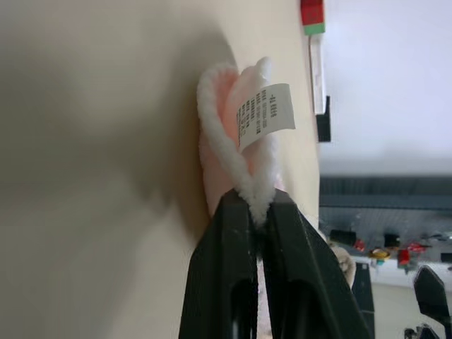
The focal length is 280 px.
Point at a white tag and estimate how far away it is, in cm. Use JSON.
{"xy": [265, 116], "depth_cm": 9.7}
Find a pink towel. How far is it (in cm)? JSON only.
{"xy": [226, 141], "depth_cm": 9.3}
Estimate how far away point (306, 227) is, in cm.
7.2
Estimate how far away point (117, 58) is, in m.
0.075
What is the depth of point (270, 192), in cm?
7.9
